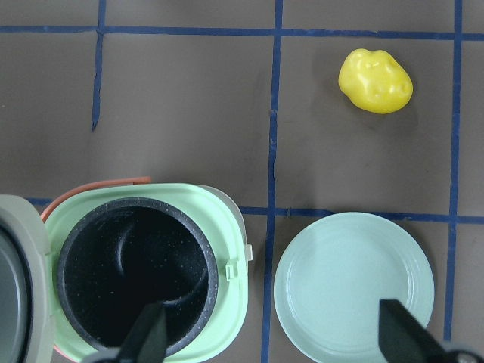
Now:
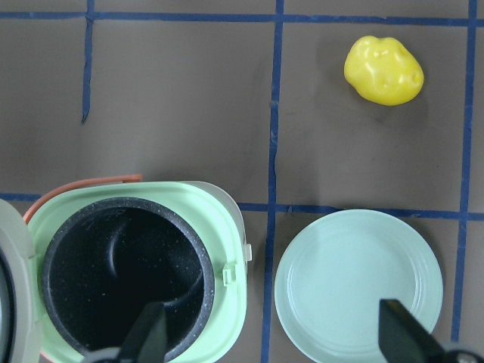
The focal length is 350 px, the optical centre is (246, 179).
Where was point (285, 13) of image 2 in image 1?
[283, 27]
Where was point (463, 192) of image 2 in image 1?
[453, 196]
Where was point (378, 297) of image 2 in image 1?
[375, 297]
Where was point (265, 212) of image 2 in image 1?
[265, 216]
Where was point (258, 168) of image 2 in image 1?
[258, 173]
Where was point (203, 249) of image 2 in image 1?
[208, 246]
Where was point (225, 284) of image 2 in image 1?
[228, 279]
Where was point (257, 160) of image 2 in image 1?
[257, 166]
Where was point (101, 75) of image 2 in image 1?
[110, 85]
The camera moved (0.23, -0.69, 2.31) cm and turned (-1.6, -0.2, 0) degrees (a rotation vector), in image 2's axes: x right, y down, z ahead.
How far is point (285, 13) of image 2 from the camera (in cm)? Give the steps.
Same point in image 1: (283, 27)
Lens distortion: small
Without the rotation = (283, 27) rotated by (1.6, 0.2, 0) degrees = (285, 15)
Parallax in y = 15 - 13 = 2 px, too small to triangulate
Depth by eye ≈ 43.7 cm
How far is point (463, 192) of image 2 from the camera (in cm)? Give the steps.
Same point in image 1: (453, 196)
Lens distortion: small
Without the rotation = (453, 196) rotated by (1.6, 0.2, 0) degrees = (454, 186)
Parallax in x = 454 - 463 = -9 px, too small to triangulate
Depth by eye ≈ 43.2 cm
